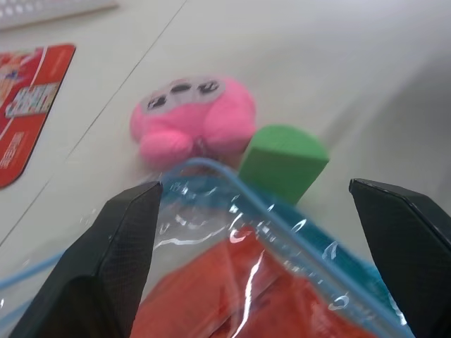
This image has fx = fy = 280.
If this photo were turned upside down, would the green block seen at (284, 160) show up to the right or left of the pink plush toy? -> Left.
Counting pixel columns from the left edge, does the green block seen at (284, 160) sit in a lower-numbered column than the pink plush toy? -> No.
